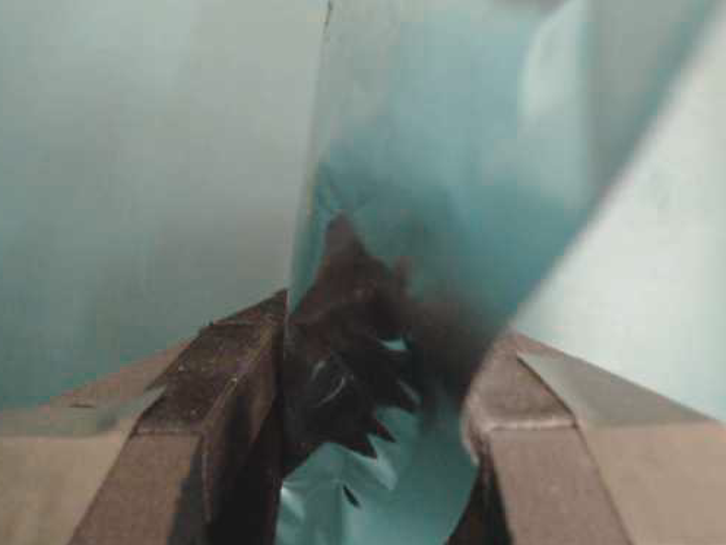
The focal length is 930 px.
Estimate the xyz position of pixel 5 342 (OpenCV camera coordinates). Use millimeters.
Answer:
(-63, 12, 165)

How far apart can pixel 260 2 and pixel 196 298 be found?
0.221 ft

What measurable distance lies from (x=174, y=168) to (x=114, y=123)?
0.051ft

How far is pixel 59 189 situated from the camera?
0.574ft

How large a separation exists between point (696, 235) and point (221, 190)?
9.5cm

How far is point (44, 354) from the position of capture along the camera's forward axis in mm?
164

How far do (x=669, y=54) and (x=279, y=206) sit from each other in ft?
0.31

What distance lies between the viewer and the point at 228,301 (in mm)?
169

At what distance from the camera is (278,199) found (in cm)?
17.8

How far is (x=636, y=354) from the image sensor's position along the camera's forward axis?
175 millimetres

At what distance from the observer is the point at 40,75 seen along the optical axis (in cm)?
18.4

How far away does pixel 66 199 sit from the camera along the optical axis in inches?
6.87

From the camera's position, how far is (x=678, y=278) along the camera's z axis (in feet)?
0.60

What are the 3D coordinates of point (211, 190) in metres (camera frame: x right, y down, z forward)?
(-0.029, -0.016, 0.177)

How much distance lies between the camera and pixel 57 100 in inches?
7.17

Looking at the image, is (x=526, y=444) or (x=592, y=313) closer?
(x=526, y=444)

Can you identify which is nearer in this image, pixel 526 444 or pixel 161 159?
pixel 526 444

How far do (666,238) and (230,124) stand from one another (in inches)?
3.54

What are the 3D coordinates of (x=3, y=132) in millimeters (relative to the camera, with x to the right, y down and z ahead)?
(-69, -27, 179)

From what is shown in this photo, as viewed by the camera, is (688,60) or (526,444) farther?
(688,60)

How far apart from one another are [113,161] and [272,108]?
3.3cm
